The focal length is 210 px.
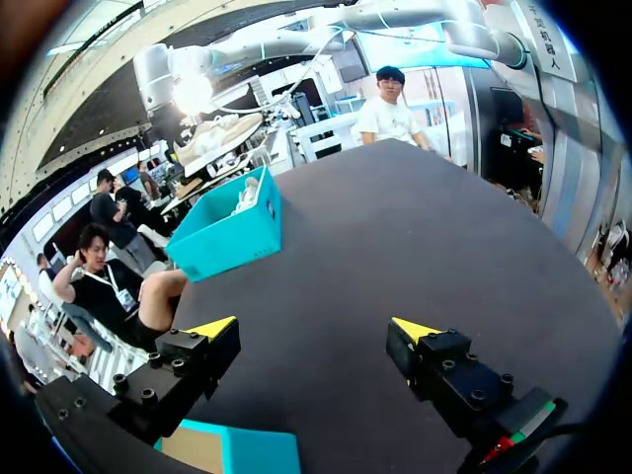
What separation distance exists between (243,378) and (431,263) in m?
0.390

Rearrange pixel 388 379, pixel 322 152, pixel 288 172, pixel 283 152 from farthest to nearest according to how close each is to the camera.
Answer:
pixel 322 152 > pixel 283 152 > pixel 288 172 > pixel 388 379

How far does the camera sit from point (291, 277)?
43.7 cm

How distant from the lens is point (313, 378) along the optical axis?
0.258 m

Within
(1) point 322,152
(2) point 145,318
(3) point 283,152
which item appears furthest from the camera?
(1) point 322,152

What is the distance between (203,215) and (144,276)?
1.510 metres

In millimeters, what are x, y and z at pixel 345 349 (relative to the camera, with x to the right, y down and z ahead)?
(46, 161, 281)

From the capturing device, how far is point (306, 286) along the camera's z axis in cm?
40.5

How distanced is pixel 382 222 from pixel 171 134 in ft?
1.998

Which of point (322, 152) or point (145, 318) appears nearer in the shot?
point (145, 318)

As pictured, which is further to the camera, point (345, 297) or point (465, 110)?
point (465, 110)

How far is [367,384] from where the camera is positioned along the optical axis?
0.746ft

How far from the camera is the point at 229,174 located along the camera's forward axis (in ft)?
6.200

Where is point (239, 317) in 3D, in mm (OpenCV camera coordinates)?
(-155, 157, 395)

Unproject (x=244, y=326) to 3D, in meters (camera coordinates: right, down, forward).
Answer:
(-0.137, 0.167, 0.372)

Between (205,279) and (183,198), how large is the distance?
1.904 metres

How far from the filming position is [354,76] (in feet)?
14.426

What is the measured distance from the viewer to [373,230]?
0.465 m

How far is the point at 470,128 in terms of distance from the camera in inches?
51.97

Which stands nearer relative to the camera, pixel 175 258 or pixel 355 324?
pixel 355 324

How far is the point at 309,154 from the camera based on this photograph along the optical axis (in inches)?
81.24

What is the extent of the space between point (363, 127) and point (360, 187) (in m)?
0.919

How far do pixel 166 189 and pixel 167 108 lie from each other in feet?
9.614
